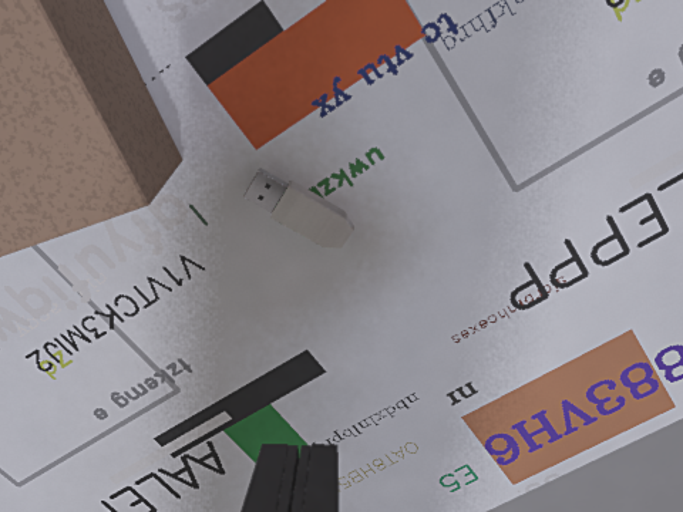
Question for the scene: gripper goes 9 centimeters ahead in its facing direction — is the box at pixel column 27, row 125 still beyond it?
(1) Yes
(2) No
(2)
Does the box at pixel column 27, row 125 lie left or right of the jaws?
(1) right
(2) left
(2)
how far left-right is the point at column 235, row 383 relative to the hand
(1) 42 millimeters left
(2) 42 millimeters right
(1)
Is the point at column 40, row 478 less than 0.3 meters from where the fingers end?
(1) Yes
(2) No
(1)
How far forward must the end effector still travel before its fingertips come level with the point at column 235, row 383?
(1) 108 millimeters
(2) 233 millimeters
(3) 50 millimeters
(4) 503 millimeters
(1)
